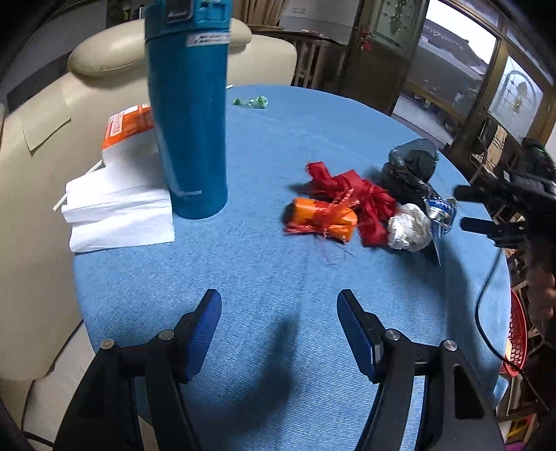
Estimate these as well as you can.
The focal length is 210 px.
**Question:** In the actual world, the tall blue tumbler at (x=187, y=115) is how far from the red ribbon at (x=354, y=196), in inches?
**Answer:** Around 7.6 in

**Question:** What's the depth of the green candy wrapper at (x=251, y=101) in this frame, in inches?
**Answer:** Around 16.8 in

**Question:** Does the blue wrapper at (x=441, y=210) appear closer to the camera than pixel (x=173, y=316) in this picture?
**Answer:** No

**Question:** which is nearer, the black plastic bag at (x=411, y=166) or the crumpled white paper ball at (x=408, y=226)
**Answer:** The crumpled white paper ball

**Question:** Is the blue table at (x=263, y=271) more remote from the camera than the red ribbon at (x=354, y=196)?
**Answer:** No

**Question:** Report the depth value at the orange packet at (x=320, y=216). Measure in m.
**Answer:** Around 0.215 m

